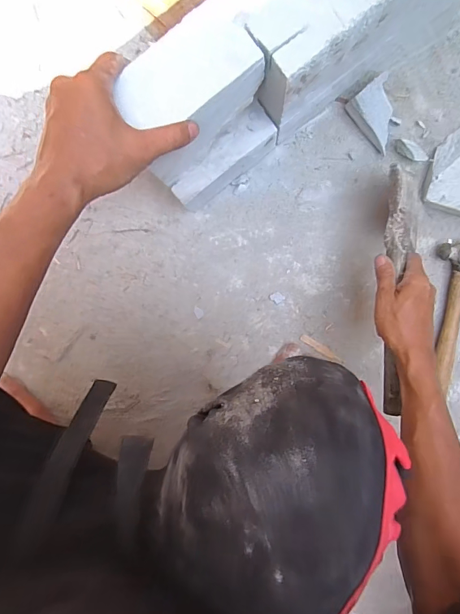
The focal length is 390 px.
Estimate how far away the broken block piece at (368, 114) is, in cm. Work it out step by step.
Edge pixels: (383, 72), (383, 156)
Actual size: about 11.9 cm
Size in the image = 156 - 72 = 84 px
Depth = focal length * actual size / size in the image = 390 * 11.9 / 84 = 55.2 cm
